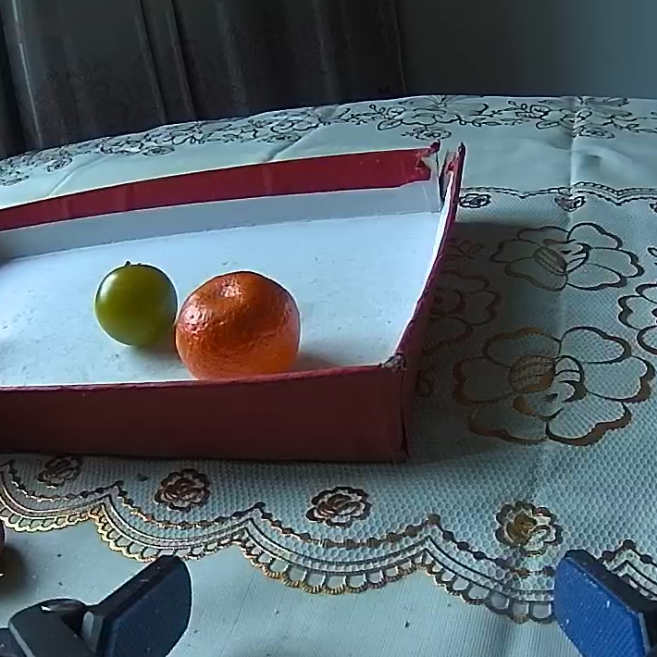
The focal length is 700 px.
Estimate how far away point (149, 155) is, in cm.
54.7
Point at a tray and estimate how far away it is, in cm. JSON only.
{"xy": [352, 233], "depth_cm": 33.9}
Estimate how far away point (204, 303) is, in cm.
23.2
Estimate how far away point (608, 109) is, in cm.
50.9
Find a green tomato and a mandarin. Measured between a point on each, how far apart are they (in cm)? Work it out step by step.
Green tomato: at (136, 303), depth ≈ 26.8 cm
Mandarin: at (239, 321), depth ≈ 22.7 cm
Gap in the image plane ≈ 5.3 cm
Depth gap = 26.8 − 22.7 = 4.1 cm
Total distance = √(gap in the image plane² + depth gap²) = √(5.3² + 4.1²) = 6.7 cm
